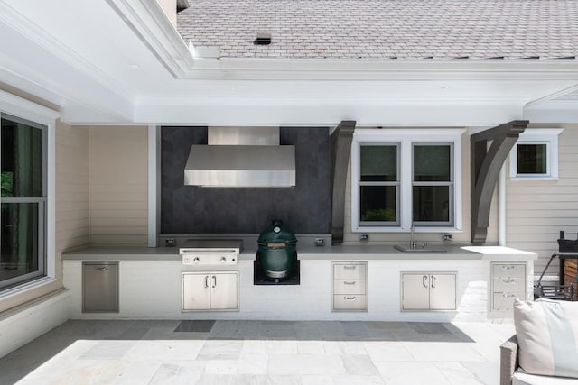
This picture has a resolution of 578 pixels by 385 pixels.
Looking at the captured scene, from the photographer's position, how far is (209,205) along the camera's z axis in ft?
19.2

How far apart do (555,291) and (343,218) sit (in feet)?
9.97

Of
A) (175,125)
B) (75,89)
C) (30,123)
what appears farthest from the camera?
(175,125)

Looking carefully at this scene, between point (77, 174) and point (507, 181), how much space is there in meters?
6.19

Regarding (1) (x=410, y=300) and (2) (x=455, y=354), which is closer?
(2) (x=455, y=354)

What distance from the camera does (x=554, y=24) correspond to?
5129 millimetres

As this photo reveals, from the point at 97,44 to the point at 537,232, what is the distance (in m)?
6.08

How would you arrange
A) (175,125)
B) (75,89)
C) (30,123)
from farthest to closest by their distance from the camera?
(175,125), (30,123), (75,89)

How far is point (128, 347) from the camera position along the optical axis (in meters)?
4.20

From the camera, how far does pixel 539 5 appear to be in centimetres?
645

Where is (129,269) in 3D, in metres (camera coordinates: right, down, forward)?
(-2.05, 0.99, 5.05)

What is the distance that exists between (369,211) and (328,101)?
6.61 ft

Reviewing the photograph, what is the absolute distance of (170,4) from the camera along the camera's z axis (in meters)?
3.69

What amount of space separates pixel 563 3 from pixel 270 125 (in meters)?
5.56

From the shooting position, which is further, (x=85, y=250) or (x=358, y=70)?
(x=85, y=250)

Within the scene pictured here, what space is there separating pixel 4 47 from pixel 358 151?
4425 mm

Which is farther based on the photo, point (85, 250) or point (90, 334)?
point (85, 250)

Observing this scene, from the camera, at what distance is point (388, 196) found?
6012mm

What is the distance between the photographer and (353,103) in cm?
479

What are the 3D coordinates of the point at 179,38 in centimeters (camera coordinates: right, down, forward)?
(-86, -122, 309)

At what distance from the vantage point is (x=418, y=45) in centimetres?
414

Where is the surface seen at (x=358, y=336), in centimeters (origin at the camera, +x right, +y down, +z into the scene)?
(80, 167, 453)

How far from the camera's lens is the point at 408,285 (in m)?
5.05
